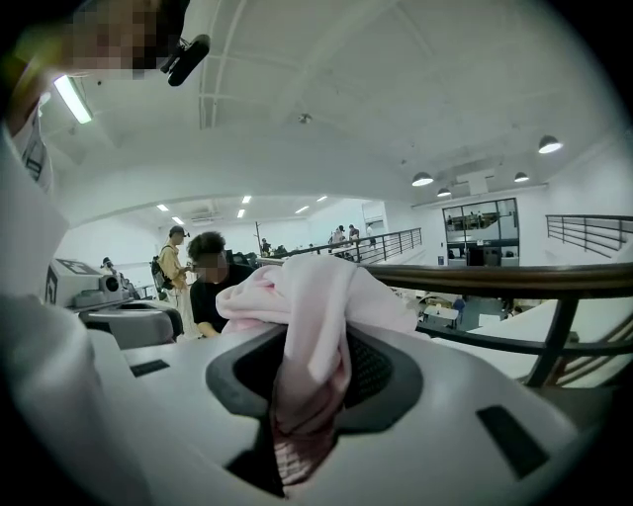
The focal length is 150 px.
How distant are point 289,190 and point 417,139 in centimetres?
343.1

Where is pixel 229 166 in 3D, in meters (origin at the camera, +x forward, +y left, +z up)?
(2.101, 1.469, 1.413)

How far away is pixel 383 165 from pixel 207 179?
458.9 centimetres

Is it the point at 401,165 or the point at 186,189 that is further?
the point at 401,165

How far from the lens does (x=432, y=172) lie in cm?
410.1

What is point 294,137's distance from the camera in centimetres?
256.8

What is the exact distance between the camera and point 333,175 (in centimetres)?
324.9

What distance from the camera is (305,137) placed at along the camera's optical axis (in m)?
2.672

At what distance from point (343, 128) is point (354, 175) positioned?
119.4cm

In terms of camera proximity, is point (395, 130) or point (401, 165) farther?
point (401, 165)

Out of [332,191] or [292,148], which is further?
[332,191]

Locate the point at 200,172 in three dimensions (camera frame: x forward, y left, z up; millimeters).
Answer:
(1854, 1869, 1247)

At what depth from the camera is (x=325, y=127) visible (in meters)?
2.629

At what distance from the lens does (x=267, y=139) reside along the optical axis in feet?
7.652

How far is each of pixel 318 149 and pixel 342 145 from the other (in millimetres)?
688

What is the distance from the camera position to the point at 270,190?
2.561 meters

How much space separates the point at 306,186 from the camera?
9.672 ft
